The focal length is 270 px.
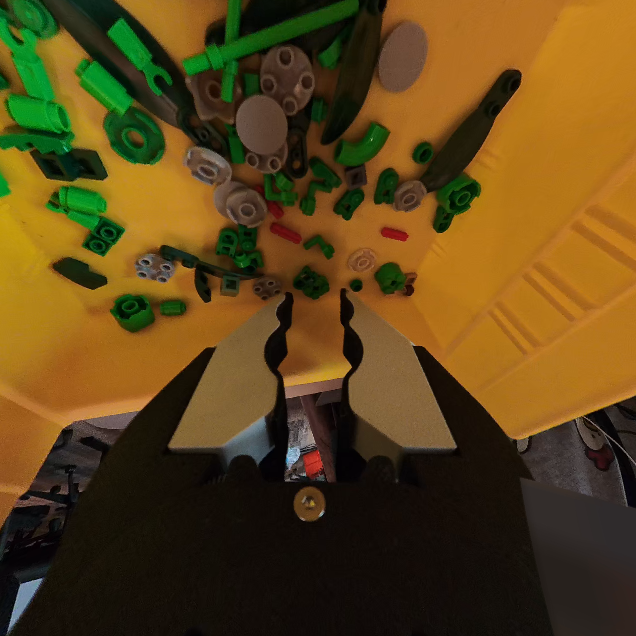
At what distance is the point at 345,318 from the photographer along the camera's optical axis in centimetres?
12.9

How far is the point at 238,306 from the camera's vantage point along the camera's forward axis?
154 mm

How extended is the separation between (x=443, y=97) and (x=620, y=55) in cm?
4.6

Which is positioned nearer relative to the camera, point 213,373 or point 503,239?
point 213,373

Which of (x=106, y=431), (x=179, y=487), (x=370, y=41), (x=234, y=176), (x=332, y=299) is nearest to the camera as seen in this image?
(x=179, y=487)

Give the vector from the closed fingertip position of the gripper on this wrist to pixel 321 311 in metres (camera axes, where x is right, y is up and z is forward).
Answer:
(0.003, -0.011, 0.008)

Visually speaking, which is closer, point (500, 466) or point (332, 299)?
point (500, 466)

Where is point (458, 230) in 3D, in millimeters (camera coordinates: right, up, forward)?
(72, 44, 135)

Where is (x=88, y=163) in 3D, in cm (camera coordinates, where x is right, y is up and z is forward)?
(-7.5, 5.0, 8.7)

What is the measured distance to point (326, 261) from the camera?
0.145m

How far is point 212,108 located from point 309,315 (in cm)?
10.2

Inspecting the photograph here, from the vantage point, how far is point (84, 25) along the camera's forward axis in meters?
0.064

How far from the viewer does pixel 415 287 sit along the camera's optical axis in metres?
0.174

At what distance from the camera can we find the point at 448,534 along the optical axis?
46mm

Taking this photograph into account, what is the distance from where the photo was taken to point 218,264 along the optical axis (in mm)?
130

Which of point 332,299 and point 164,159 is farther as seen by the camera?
point 332,299

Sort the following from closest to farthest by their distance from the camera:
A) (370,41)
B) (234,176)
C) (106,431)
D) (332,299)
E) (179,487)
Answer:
1. (179,487)
2. (370,41)
3. (234,176)
4. (332,299)
5. (106,431)

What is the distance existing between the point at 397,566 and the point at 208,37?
0.123m

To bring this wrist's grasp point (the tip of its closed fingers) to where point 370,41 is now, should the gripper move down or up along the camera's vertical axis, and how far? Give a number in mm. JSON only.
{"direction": "up", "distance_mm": 65}

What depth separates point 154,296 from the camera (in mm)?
137

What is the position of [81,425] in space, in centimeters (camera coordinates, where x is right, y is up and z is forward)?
(-147.7, -66.9, 166.7)

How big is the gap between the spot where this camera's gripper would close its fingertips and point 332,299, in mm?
17

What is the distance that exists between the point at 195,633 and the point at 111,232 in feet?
0.394

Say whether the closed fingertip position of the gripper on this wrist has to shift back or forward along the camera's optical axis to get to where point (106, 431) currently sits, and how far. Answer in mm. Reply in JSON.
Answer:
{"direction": "forward", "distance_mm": 1642}

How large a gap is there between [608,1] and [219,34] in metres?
0.110

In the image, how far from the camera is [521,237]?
0.356 feet
